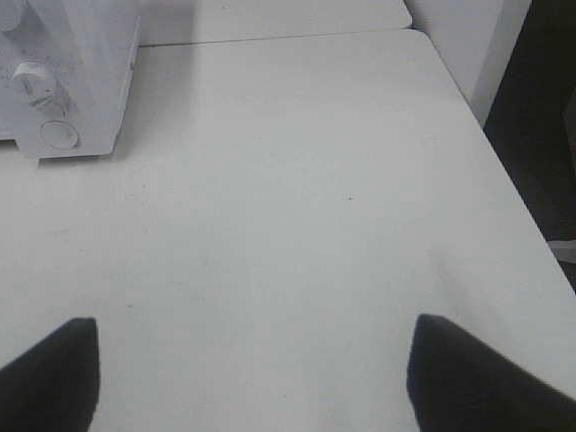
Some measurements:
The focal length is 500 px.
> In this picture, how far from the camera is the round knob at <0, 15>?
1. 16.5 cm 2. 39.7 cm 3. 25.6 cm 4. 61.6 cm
2
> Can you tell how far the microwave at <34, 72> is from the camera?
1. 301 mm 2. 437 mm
2
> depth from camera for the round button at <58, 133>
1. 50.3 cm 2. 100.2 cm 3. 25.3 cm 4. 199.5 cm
1
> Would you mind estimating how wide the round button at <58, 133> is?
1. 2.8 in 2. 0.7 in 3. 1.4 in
3
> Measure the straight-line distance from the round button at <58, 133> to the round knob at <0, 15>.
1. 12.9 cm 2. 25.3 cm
1
